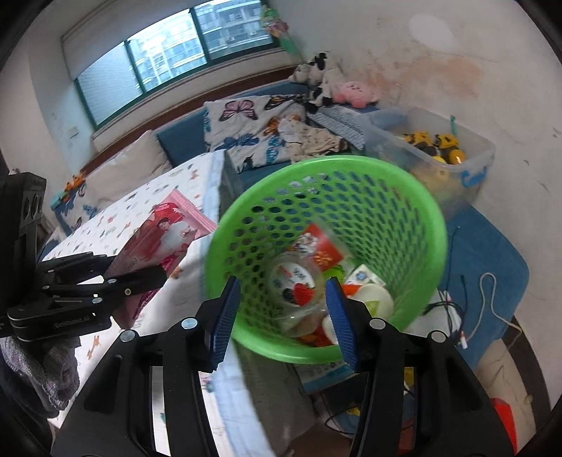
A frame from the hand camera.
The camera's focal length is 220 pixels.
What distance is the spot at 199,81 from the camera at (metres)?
1.477 m
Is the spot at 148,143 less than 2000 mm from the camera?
yes
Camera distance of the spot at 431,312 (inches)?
15.4 in
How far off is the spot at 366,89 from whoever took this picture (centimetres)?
86.0 cm
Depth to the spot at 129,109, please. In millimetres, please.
1394 mm
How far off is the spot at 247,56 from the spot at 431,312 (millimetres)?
2133 mm
